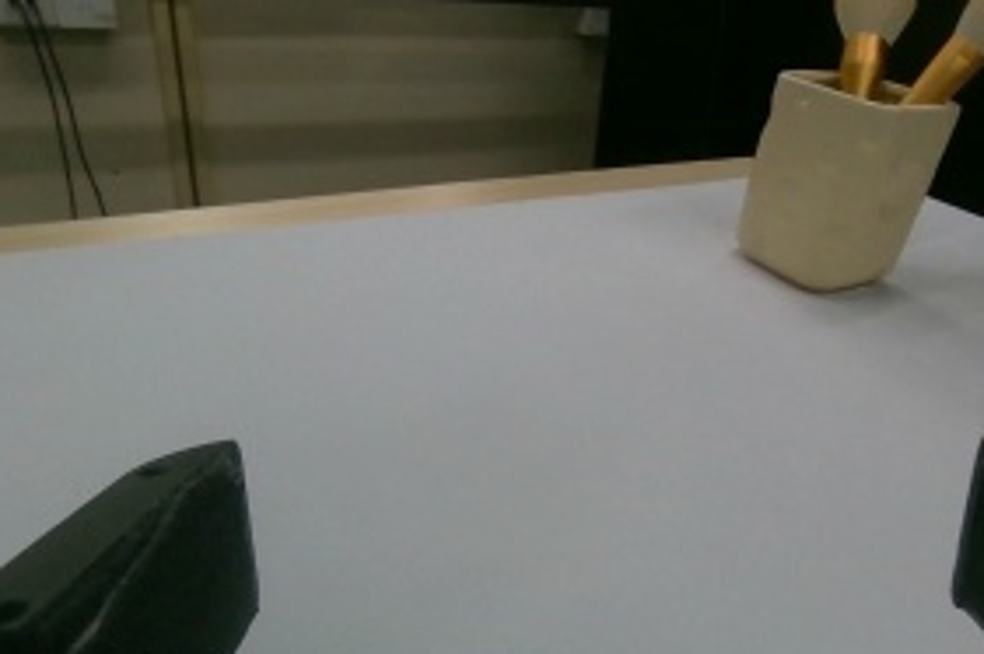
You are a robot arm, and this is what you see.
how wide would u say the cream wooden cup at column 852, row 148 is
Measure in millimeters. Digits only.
98
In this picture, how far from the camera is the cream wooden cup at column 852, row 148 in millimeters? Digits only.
403
